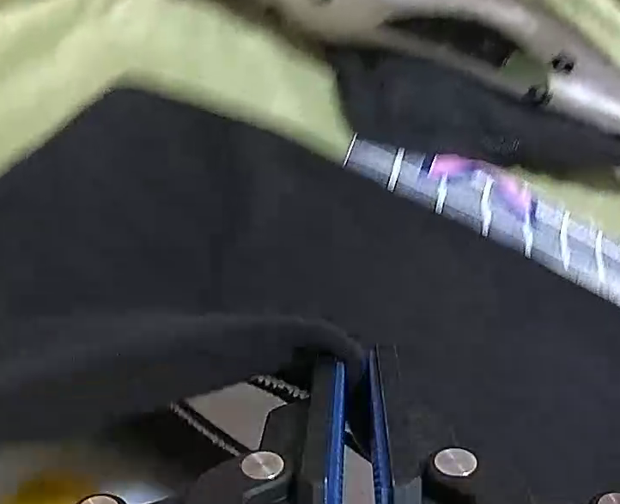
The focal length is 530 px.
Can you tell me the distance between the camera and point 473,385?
0.895 feet

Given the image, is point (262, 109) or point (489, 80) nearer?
point (262, 109)

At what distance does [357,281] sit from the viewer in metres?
0.294

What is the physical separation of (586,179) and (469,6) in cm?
26.6

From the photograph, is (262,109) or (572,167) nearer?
(262,109)

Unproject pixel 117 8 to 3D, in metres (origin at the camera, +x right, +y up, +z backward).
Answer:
(-0.197, 0.239, -0.463)

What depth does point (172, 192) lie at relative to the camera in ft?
0.960

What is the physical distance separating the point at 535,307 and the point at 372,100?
236 millimetres

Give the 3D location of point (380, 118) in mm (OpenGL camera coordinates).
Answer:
(61, 117, -450)

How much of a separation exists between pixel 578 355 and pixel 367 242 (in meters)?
0.161

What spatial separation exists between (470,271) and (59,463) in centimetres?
26.1

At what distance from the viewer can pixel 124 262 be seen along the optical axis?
250 mm

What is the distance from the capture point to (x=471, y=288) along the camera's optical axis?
1.051 ft

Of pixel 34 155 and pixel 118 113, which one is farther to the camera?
pixel 118 113

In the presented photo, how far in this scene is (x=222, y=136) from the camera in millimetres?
334

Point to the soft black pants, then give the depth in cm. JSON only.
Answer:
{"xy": [155, 248], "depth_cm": 26.4}

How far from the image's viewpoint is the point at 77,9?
0.425 metres

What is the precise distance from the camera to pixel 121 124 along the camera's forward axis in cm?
31.7
